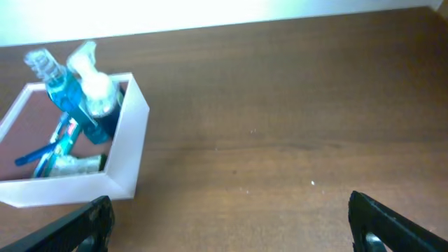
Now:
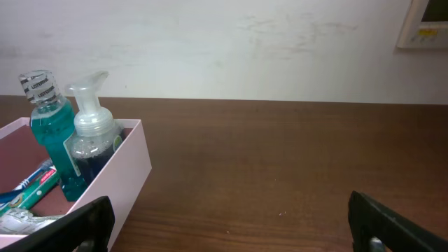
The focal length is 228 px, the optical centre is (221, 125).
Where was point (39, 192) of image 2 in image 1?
[71, 141]
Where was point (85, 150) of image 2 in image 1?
[98, 109]
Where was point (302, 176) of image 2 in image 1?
[268, 98]
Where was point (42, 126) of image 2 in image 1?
[59, 98]
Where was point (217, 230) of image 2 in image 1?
[207, 148]
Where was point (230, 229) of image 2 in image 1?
[216, 146]
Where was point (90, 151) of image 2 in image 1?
[103, 110]
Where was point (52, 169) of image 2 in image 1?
[74, 123]
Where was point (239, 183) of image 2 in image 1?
[219, 111]
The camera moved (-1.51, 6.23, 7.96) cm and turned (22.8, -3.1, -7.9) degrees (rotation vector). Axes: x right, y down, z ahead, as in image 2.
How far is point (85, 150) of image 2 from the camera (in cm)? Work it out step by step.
Same point in image 1: (98, 109)
Lens distortion: small
Corrected for the turn = (98, 109) rotated by (-22.8, 3.1, 7.9) degrees = (106, 185)
Shift in y = 185 - 150 = 35 px
Pixels from centre = 185 - 125 = 60 px
Depth = (focal length × move down - pixels from centre × move ahead) / shift = (228 × 6.23 - 60 × 7.96) / 35 = (1420.44 - 477.6) / 35 = 942.84 / 35 = 26.9 cm
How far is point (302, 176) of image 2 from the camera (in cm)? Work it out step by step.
Same point in image 1: (268, 98)
Lens distortion: small
Corrected for the turn = (268, 98) rotated by (-22.8, 3.1, 7.9) degrees = (280, 199)
Shift in y = 199 - 176 = 23 px
Pixels from centre = 199 - 125 = 74 px
Depth = (focal length × move down - pixels from centre × move ahead) / shift = (228 × 6.23 - 74 × 7.96) / 23 = (1420.44 - 589.04) / 23 = 831.4 / 23 = 36.1 cm
